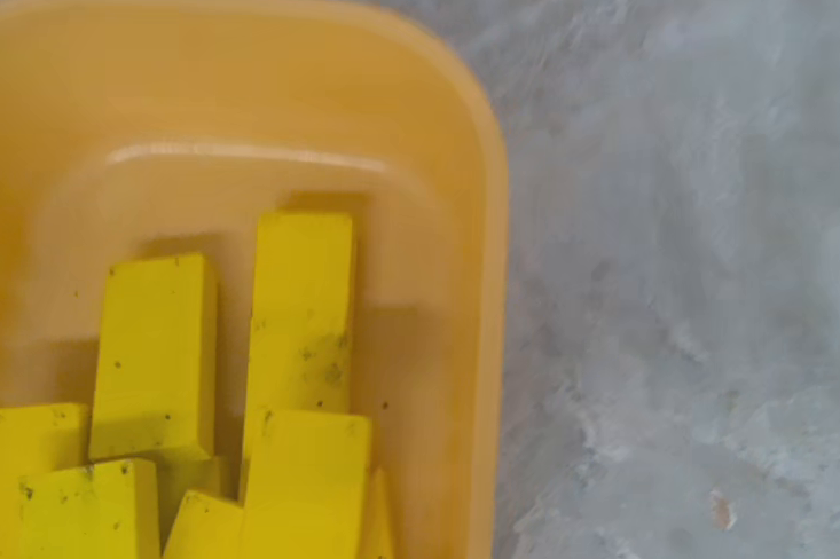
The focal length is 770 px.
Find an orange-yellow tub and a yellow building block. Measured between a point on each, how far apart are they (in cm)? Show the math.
Orange-yellow tub: at (108, 120), depth ≈ 25.0 cm
Yellow building block: at (154, 345), depth ≈ 22.7 cm
Offset across the image ≈ 7.1 cm
Depth offset = 25.0 − 22.7 = 2.3 cm
Total distance = √(offset across the image² + depth offset²) = √(7.1² + 2.3²) = 7.5 cm
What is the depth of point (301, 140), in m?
0.259
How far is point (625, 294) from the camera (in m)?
0.255
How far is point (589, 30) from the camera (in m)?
0.276
